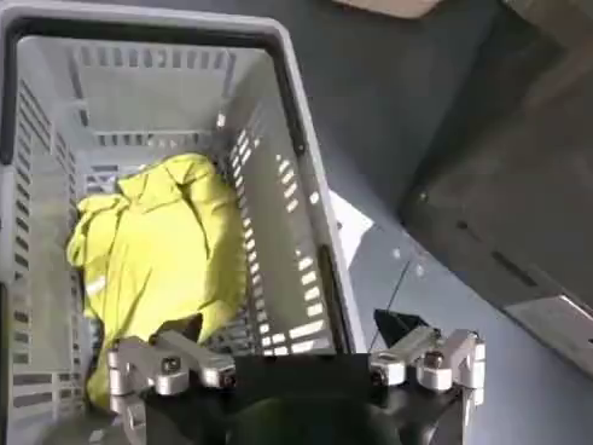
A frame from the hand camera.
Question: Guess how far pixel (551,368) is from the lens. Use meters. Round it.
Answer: 0.71

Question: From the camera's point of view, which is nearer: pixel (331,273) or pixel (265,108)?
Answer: pixel (331,273)

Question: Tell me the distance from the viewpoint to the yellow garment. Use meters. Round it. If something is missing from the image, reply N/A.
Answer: 0.51

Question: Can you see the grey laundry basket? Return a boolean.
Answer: True

